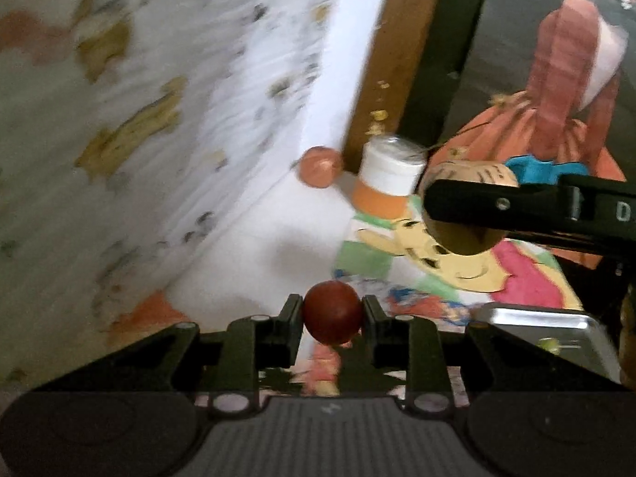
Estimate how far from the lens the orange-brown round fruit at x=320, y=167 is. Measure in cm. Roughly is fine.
49 centimetres.
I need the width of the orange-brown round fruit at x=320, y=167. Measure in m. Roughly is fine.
Close to 0.07 metres.
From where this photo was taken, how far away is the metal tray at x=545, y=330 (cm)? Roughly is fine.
It's roughly 33 centimetres from the lens.
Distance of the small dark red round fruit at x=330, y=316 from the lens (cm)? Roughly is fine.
The small dark red round fruit at x=330, y=316 sits about 14 centimetres away.
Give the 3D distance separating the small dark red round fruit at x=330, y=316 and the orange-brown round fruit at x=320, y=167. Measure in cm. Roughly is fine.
37 centimetres or so.
